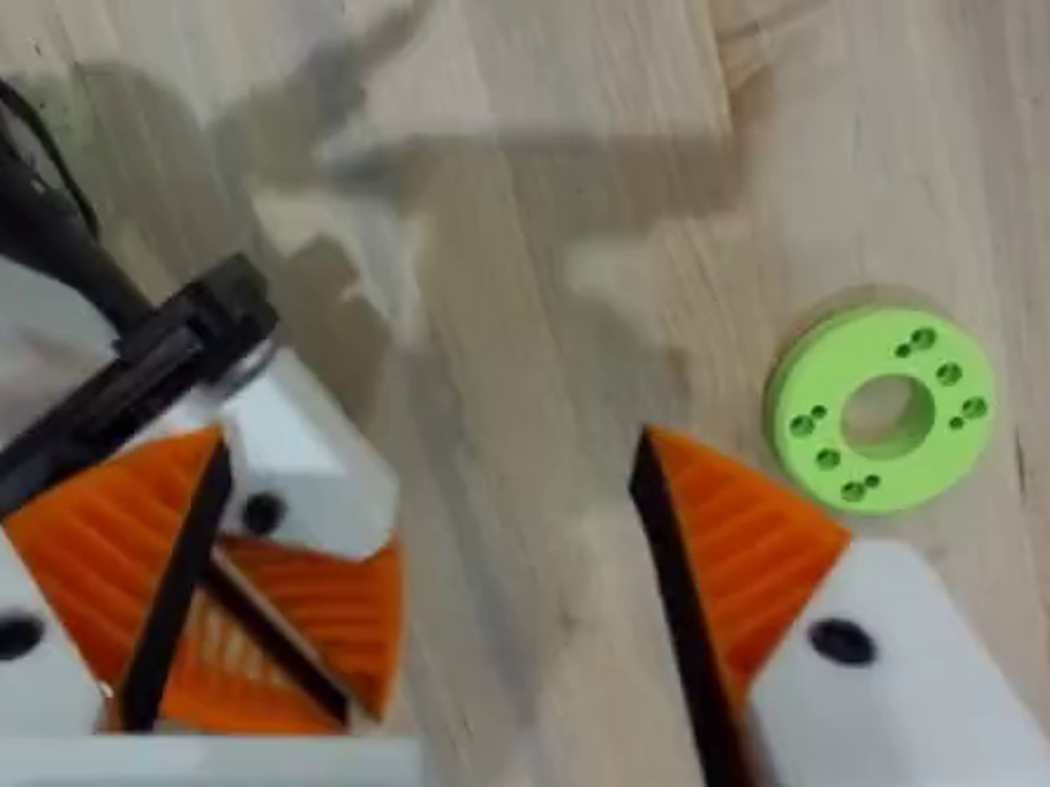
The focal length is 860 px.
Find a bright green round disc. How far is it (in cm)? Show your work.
Position in the image: (881, 472)
Opposite edges: (768, 409), (994, 409)
Size in pixels = 994 - 768 = 226 px
Physical size ≈ 9.1 cm
Depth = focal length * physical size / size in pixels = 860 * 9.1 / 226 = 34.6 cm
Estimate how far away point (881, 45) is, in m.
0.342
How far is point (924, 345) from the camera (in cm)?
35.5
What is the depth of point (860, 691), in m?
0.112
